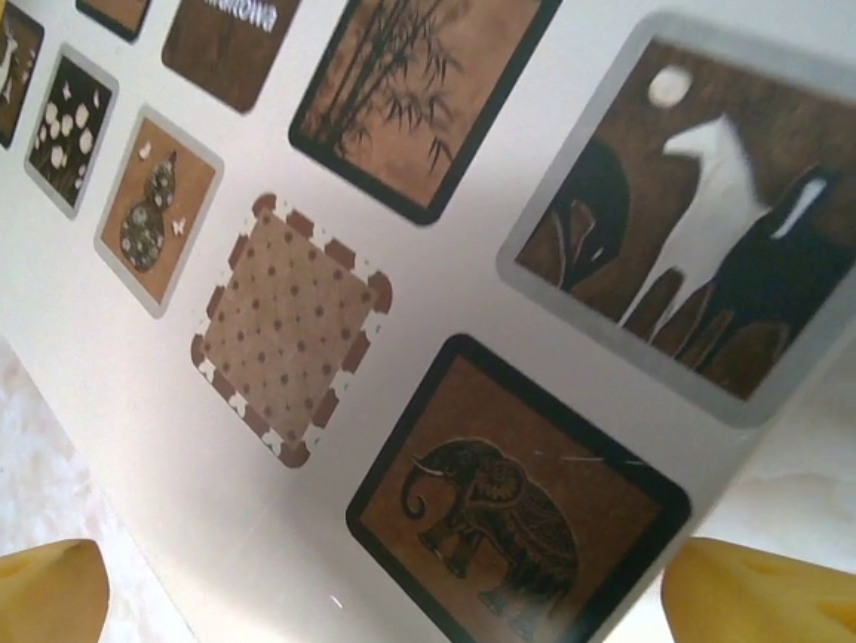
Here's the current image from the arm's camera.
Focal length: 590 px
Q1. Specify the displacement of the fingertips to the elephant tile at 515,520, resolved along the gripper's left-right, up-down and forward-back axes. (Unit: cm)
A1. right: 2 centimetres, up: 2 centimetres, back: 1 centimetre

